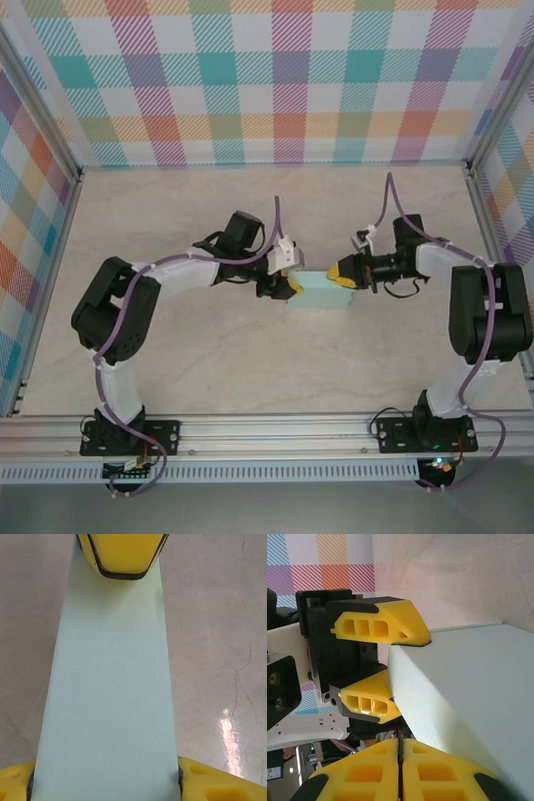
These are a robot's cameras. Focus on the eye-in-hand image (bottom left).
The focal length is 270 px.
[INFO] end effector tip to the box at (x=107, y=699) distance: 2.8 centimeters.
